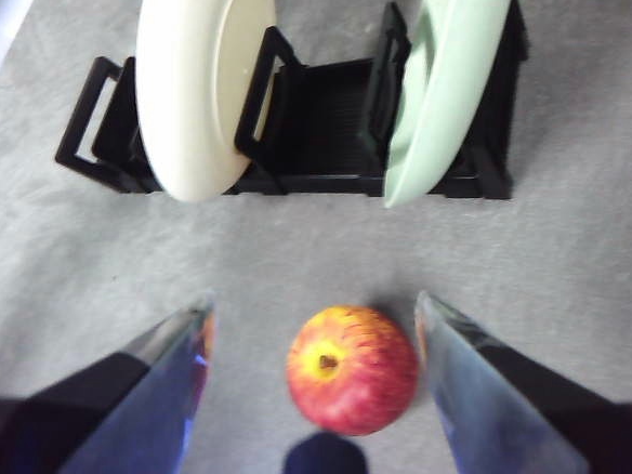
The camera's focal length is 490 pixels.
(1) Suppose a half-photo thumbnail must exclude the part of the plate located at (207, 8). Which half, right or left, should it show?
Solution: right
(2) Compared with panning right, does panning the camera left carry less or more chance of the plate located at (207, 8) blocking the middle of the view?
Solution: more
